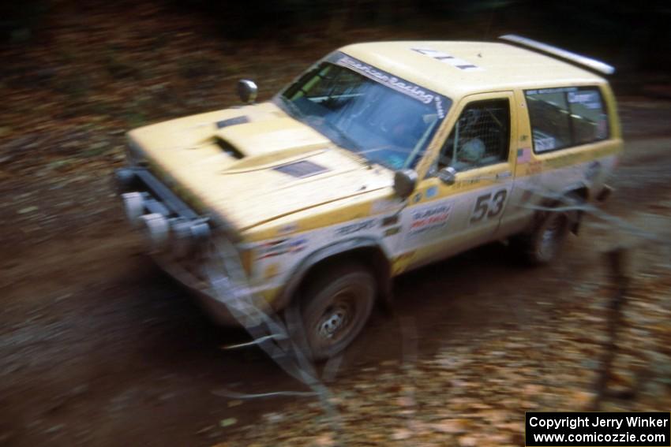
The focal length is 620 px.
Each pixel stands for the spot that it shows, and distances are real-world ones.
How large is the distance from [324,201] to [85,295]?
221 cm

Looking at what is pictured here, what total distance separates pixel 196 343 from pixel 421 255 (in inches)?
68.9

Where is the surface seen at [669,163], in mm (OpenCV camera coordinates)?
(4860, -872, 9047)

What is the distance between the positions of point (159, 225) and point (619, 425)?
2.76 metres

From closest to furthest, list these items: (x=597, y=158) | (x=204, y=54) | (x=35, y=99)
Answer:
(x=597, y=158), (x=35, y=99), (x=204, y=54)

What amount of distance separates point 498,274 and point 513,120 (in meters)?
1.64

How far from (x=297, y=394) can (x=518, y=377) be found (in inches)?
59.8

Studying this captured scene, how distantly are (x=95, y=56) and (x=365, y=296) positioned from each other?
6.21 metres

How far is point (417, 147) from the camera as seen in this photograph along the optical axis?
438cm

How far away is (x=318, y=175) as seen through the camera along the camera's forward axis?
411cm

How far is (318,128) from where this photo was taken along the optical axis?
4.77 metres

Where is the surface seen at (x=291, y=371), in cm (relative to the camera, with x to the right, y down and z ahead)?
(-30, 101, 423)

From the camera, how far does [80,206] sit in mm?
6211

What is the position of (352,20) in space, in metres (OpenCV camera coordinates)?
(0.31, -3.71, 11.38)

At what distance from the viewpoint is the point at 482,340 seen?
4.82 m

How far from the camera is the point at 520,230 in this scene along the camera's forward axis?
546 centimetres

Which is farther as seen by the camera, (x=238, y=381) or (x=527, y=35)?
(x=527, y=35)

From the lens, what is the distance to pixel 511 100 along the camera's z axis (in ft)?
15.9

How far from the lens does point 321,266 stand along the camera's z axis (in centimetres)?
404

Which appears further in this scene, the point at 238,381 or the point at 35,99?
the point at 35,99

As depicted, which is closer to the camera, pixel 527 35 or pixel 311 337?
pixel 311 337

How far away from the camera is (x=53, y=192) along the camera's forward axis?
252 inches

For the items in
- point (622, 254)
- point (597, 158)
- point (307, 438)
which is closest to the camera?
point (622, 254)
